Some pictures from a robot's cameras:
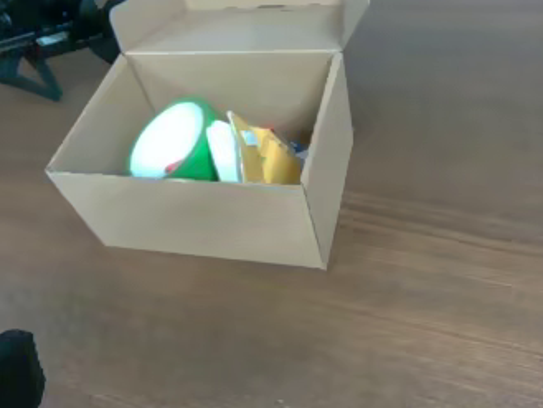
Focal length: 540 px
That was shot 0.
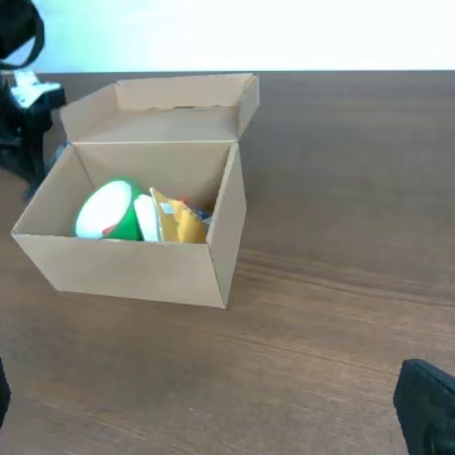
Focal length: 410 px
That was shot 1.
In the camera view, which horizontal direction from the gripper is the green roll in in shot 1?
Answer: left
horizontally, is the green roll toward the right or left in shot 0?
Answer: left
